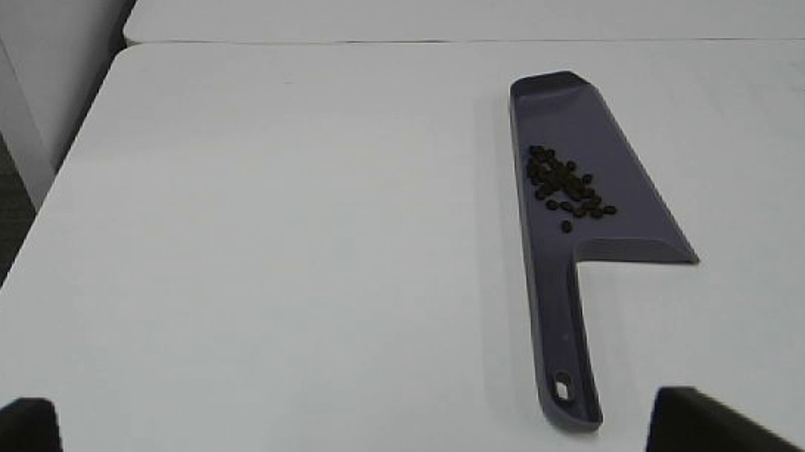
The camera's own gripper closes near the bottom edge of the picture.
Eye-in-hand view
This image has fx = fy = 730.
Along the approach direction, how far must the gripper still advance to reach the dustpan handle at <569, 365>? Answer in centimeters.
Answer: Approx. 26.5 centimeters.
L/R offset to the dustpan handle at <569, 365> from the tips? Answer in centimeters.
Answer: Right: 12.8 centimeters.
